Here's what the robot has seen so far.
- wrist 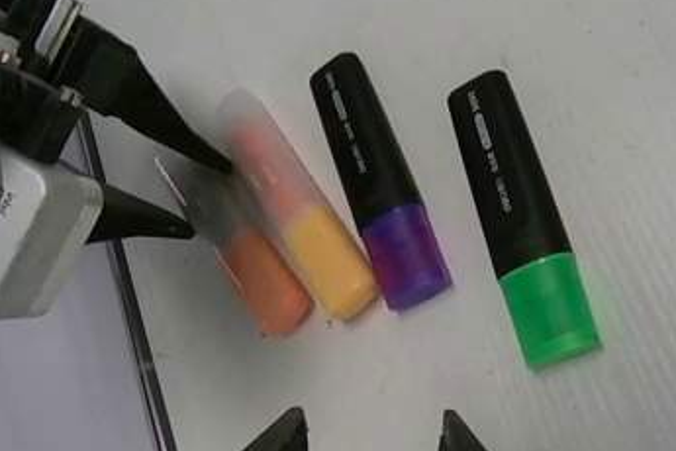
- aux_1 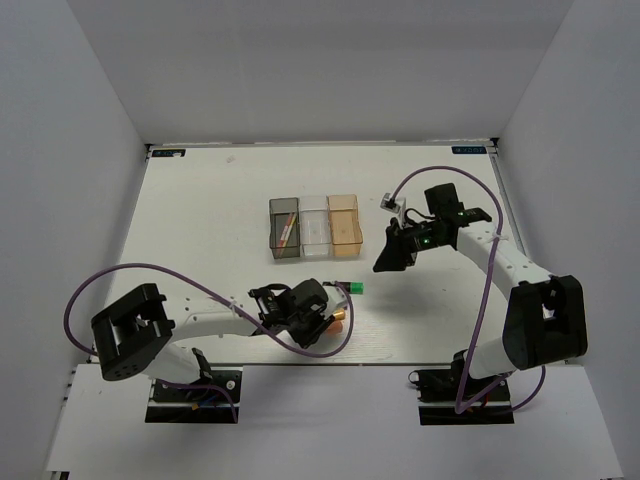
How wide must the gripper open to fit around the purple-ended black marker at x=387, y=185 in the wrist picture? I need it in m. about 0.026 m
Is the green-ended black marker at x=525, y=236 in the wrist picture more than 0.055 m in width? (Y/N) N
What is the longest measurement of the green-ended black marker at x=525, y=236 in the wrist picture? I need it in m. about 0.105 m
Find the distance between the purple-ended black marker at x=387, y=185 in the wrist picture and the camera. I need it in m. about 0.284 m
